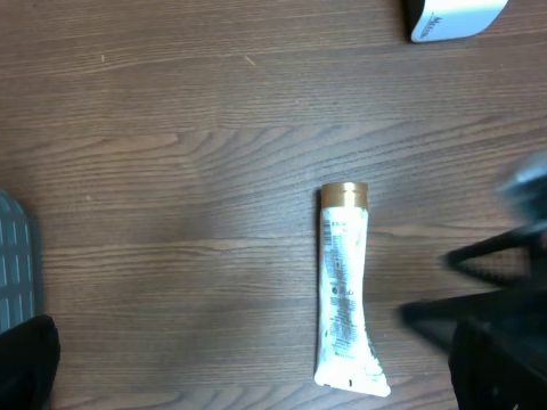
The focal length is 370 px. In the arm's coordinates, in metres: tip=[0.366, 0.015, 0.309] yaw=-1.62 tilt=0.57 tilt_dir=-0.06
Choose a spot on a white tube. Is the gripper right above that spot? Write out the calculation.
White tube: pixel (350, 370)
Where the gripper would land: (245, 268)
Offset right in the picture ≈ 0.104 m
Offset up in the picture ≈ -0.096 m
Picture right, in the arm's axes = (cos(yaw), sin(yaw)) = (cos(-1.62), sin(-1.62)) = (-0.049, -0.999)
Picture up, in the arm's axes = (-sin(yaw), cos(yaw)) = (0.999, -0.049)
Move = offset right · picture right + offset up · picture up = 0.104 · (-0.049, -0.999) + (-0.096) · (0.999, -0.049) = (-0.101, -0.099) m
Target = tip + move = (0.366, 0.015) + (-0.101, -0.099) = (0.265, -0.084) m
Length of the move = √((-0.101)² + (-0.099)²) = 0.141 m
Lined up (within 0.02 m)? 0.141 ≥ 0.02, so no
